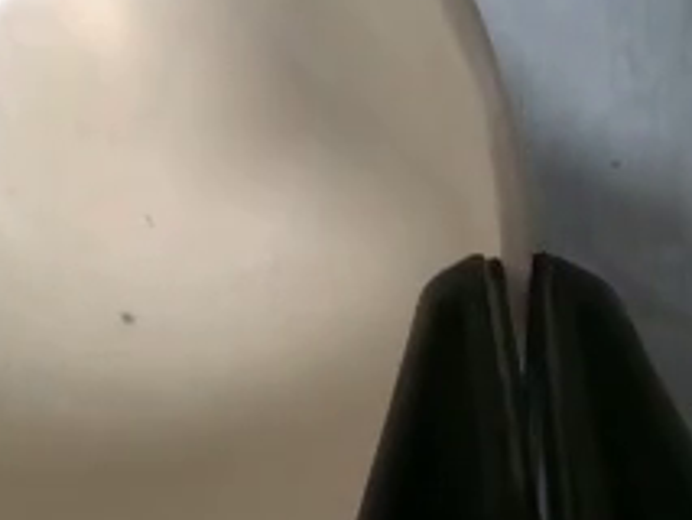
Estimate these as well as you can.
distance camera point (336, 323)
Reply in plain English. Looks like 17.7 centimetres.
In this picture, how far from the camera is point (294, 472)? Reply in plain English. 17.0 centimetres from the camera.
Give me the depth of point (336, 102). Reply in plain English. I'd estimate 17.1 centimetres.
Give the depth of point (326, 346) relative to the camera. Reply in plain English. 17.8 centimetres from the camera.
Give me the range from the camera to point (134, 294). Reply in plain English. Point (134, 294) sits about 19.5 centimetres away.
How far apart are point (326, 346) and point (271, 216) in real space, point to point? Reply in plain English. That's roughly 2.5 centimetres.
